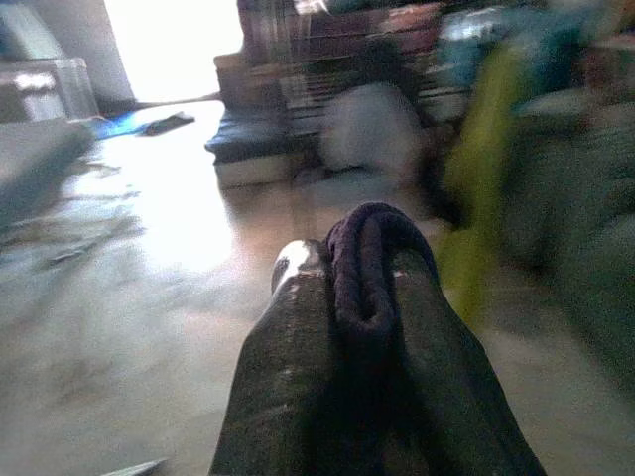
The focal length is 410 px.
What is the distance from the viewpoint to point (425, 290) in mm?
68

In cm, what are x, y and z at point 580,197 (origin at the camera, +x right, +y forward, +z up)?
(62.0, 96.0, 9.2)

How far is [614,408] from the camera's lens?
0.932 metres

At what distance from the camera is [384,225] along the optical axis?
0.262 ft

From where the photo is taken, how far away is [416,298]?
66 millimetres

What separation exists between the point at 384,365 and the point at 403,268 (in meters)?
0.019

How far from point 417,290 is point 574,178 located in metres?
1.097

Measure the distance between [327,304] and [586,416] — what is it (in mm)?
1115

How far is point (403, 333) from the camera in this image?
0.061m

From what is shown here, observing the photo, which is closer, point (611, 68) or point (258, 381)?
point (258, 381)

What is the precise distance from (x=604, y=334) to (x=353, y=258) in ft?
3.530

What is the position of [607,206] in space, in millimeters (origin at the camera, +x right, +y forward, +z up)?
(632, 888, 66)

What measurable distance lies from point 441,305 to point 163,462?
993mm

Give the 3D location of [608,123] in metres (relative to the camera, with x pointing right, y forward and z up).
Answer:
(0.644, 0.902, 0.254)

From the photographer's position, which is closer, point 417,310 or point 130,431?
point 417,310

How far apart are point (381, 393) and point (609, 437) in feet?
3.622

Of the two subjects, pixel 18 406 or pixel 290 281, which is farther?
pixel 18 406

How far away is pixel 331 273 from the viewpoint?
2.81 inches

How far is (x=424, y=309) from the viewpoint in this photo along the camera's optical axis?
64 mm

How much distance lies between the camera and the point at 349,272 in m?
0.069

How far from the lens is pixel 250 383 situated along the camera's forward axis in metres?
0.057
